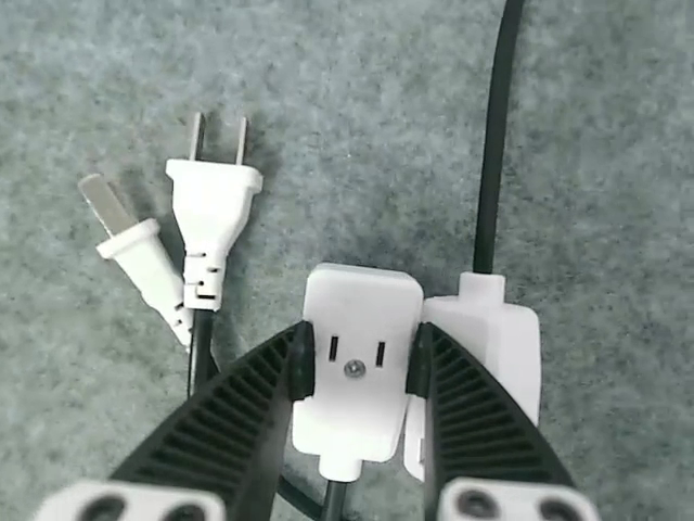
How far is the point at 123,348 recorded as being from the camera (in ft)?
0.498

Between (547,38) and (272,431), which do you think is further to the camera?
(547,38)

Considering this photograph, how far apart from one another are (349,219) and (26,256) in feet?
0.324

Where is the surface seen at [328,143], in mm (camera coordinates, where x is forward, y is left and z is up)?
(147, 4, 33)

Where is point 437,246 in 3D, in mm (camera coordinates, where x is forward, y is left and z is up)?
(149, -29, 3)

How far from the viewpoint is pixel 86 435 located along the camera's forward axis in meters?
0.154

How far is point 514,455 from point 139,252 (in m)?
0.112

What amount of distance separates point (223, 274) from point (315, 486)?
0.073m

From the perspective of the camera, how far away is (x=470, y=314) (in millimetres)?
135

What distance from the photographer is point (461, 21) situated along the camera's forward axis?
0.475ft

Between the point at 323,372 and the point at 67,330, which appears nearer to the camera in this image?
the point at 323,372

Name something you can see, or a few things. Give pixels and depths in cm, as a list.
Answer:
- white outlet socket (358, 375): 12.6 cm

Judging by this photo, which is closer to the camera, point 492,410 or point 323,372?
point 492,410

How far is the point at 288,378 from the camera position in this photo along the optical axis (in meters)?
0.116

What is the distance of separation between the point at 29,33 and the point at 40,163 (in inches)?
1.53

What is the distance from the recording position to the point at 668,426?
0.152 metres

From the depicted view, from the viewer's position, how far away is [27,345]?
15.2cm

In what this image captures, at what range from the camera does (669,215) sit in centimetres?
14.8
